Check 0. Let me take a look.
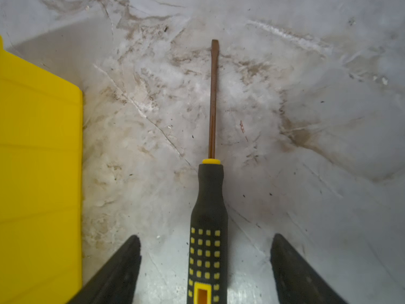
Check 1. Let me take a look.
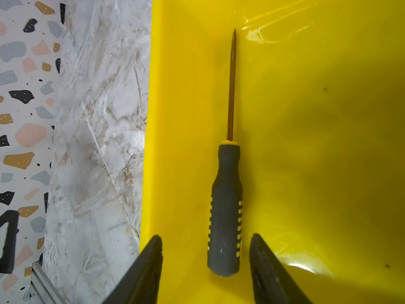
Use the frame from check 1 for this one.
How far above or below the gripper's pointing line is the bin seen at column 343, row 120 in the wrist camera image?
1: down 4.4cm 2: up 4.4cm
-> 2: up 4.4cm
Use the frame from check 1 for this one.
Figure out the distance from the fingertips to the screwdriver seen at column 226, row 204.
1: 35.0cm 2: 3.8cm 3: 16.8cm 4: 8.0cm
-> 2: 3.8cm
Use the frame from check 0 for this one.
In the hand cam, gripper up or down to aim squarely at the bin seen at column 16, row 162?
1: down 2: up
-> 2: up
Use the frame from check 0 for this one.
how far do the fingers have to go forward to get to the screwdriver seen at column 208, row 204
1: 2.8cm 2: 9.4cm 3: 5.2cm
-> 1: 2.8cm
